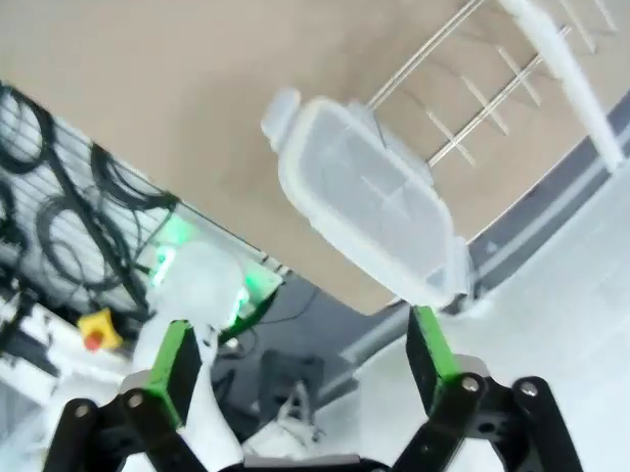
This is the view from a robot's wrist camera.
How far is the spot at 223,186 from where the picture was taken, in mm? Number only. 391
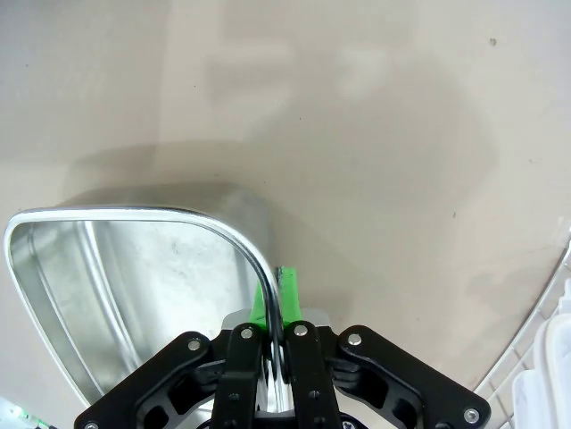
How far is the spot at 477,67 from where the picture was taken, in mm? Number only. 117
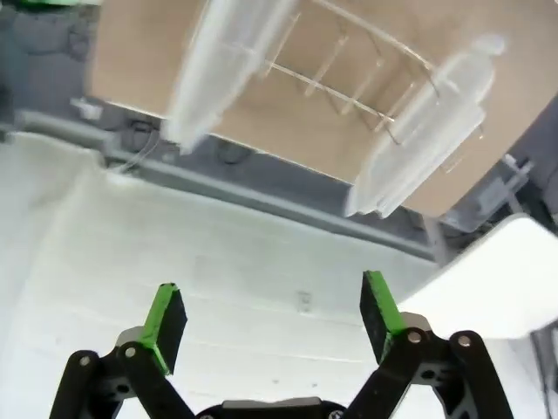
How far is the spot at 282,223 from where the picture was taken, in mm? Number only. 1783
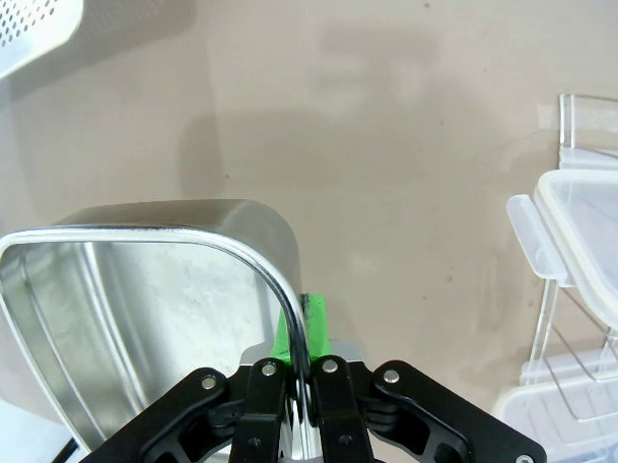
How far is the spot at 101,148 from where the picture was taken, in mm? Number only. 290
